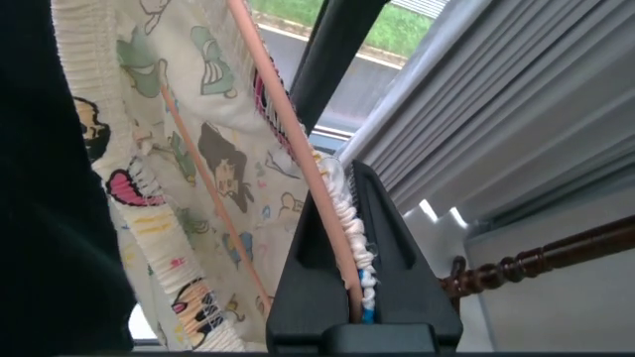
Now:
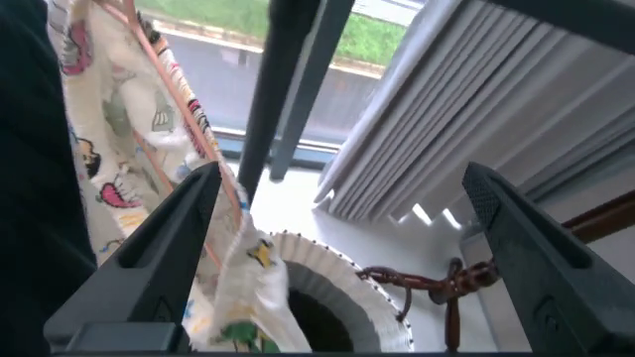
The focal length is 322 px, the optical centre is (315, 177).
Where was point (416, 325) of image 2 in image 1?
hidden
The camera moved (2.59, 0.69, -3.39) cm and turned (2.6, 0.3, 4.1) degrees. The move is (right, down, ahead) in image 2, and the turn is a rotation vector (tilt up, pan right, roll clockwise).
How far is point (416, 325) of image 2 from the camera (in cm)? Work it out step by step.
Same point in image 1: hidden, so can't triangulate
Depth by eye ≈ 125.6 cm
